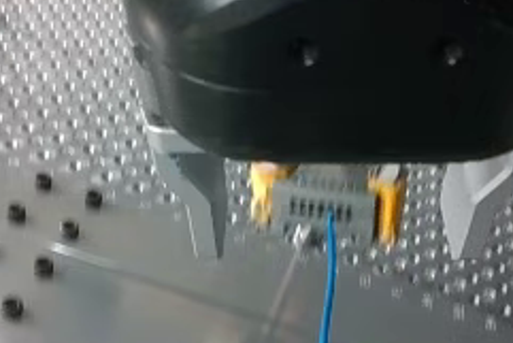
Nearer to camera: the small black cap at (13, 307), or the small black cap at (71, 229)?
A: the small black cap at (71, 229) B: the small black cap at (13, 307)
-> B: the small black cap at (13, 307)
